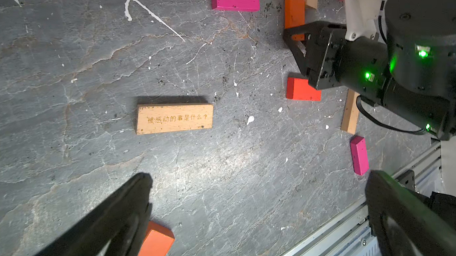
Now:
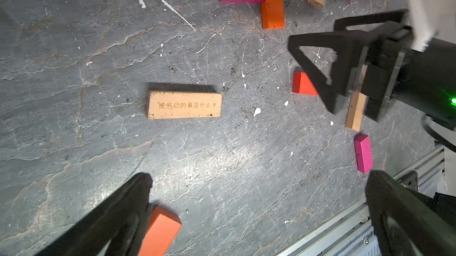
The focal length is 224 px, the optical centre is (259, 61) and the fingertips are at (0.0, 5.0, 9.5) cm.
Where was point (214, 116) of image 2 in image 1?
[206, 127]
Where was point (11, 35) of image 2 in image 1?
out of view
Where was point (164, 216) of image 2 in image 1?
[156, 231]
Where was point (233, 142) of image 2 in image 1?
[226, 152]
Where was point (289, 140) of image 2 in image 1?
[284, 146]
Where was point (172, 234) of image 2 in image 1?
[165, 248]
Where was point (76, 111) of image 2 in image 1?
[62, 130]
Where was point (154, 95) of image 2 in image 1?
[142, 109]
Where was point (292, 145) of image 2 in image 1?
[287, 151]
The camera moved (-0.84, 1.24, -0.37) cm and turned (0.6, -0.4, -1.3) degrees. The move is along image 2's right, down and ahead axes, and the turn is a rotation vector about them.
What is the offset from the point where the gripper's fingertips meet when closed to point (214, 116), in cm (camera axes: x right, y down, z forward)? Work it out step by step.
Same point in image 1: (206, 127)
Lens distortion: small
With the camera's turn undone = (206, 127) rotated by (-0.6, 0.4, 1.3) degrees = (206, 128)
Shift in y = 128 - 116 = 12 px
Pixels from centre = 128 - 61 = 67 px
Depth = (focal length * move down - pixels from centre * move ahead) / shift = (224 * 1.24 - 67 * (-0.37)) / 12 = (277.76 - (-24.79)) / 12 = 302.55 / 12 = 25.2 cm
Right of the camera: about -5.1 cm
Down from the camera: about 5.8 cm
From the fingertips = (right, down, depth) - fingertips = (-5.1, 5.8, 25.2) - (0.0, 5.0, 9.5) = (-5.1, 0.8, 15.7) cm
Between the fingers? no
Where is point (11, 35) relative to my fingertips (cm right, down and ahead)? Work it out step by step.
Same point in image 1: out of view, so can't triangulate
Estimated depth: about 17.2 cm
Right of the camera: about -19.2 cm
Down from the camera: about -1.8 cm
From the fingertips = (right, down, depth) - fingertips = (-19.2, -1.8, 17.2) - (0.0, 5.0, 9.5) = (-19.2, -6.8, 7.7) cm
Between the fingers? no
